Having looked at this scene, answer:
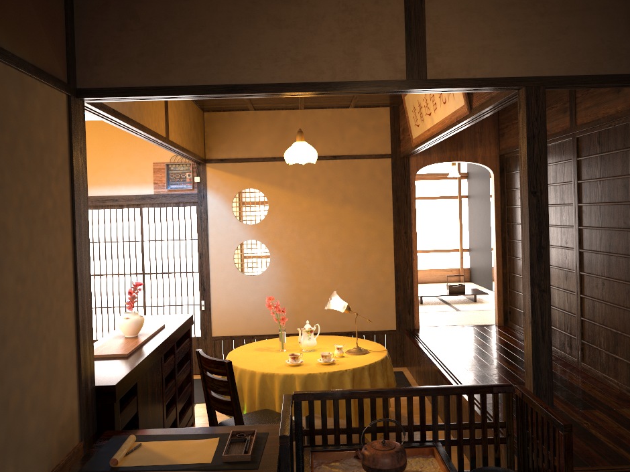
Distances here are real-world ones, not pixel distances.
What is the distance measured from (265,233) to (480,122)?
9.23 feet

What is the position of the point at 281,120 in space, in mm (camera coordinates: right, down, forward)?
(-383, -1331, 6830)

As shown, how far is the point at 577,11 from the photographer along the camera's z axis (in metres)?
2.98

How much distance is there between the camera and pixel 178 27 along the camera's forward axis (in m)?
2.95

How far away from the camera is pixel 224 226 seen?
686 cm

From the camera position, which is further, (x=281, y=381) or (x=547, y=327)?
(x=281, y=381)

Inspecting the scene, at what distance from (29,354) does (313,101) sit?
4594 millimetres

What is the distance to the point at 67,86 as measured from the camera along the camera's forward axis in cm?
283

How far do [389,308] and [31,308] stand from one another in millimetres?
4961

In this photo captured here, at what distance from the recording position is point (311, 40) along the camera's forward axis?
9.71 feet

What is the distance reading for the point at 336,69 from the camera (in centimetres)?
297

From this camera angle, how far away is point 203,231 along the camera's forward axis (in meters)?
6.85

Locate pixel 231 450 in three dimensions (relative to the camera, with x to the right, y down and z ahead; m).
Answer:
(-0.37, 0.95, 2.66)

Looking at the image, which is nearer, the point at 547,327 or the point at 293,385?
the point at 547,327

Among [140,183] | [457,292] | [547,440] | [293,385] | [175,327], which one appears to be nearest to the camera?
[547,440]

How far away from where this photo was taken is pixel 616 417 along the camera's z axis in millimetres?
3886

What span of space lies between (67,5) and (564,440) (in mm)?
2980

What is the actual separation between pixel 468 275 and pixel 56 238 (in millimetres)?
9452

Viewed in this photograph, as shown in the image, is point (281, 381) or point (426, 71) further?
point (281, 381)

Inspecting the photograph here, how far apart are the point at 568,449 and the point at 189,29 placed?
2.58 m

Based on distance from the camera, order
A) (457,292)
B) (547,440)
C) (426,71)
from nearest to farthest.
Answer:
(547,440) → (426,71) → (457,292)

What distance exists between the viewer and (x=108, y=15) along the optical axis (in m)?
2.94

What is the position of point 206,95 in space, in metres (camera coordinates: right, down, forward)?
(-0.54, -0.71, 2.97)
